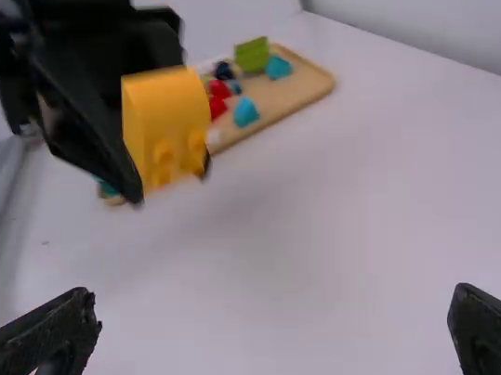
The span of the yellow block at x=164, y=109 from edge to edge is 4 cm.
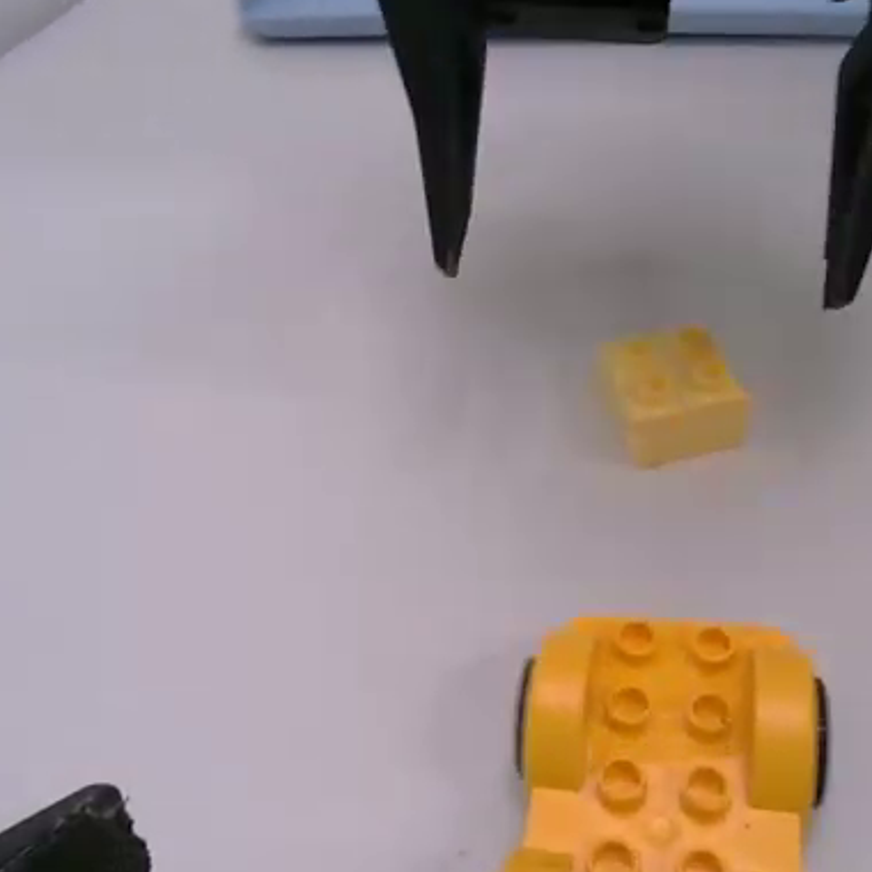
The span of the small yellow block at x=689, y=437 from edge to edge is 4 cm.
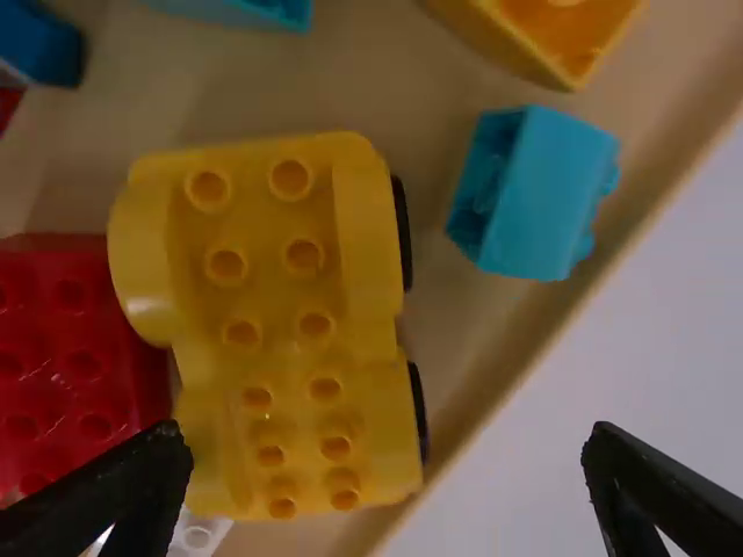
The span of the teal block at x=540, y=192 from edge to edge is 3 cm.
